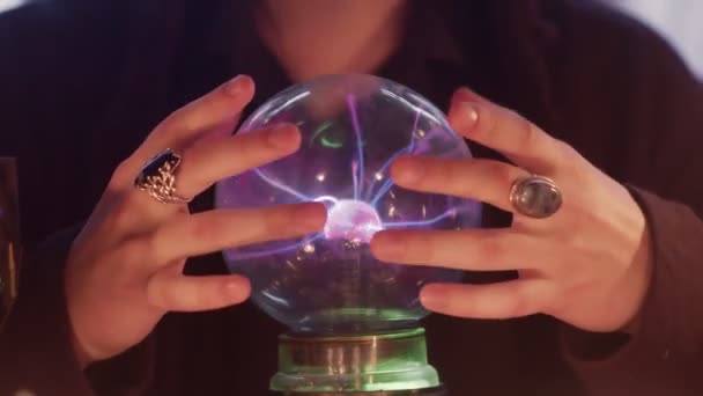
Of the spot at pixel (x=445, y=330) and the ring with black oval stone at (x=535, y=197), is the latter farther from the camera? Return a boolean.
False
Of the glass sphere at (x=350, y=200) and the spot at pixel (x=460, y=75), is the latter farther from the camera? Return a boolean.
True
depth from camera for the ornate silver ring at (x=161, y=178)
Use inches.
Around 26 in.
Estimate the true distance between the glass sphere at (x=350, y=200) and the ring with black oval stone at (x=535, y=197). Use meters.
Around 0.10 m.
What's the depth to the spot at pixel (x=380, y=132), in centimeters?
Around 69 cm.
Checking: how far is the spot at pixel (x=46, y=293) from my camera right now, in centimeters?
Around 75 cm.
